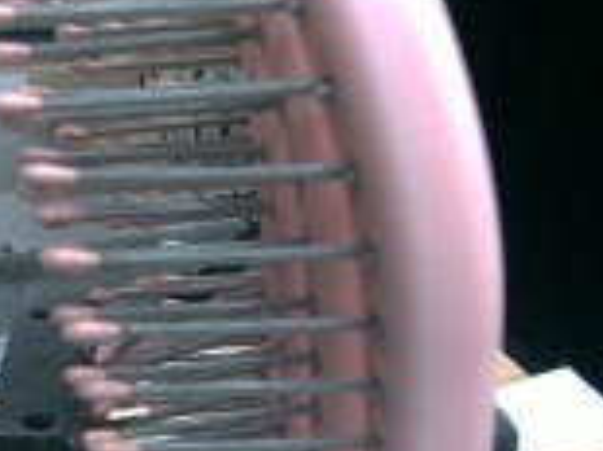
Taking depth into account, the point at column 573, row 145 and the point at column 484, row 79 are twenty centimetres apart.
With the point at column 344, row 17 set to zero depth, the point at column 573, row 145 sits at one hundred thirty-six centimetres.
Measured in 3D, the distance from the point at column 344, row 17 to the point at column 29, row 223 is one hundred sixty-four centimetres.
Measured in 3D, the distance from the point at column 597, row 235 to the point at column 496, row 91 is thirty-one centimetres.
The depth gap between the point at column 363, row 312 and the farther point at column 597, row 235 is one hundred thirty-two centimetres.
